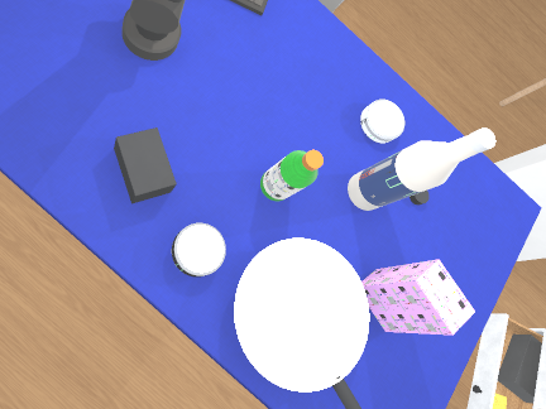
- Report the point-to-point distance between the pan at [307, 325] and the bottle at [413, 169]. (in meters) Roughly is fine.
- approx. 0.31 m
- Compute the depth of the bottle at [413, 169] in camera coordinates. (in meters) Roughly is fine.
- approx. 0.75 m
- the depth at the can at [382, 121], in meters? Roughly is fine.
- approx. 0.95 m
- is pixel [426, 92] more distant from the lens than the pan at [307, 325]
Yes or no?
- yes
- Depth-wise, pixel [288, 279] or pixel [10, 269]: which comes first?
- pixel [288, 279]
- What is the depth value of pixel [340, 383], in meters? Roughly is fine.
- approx. 0.79 m
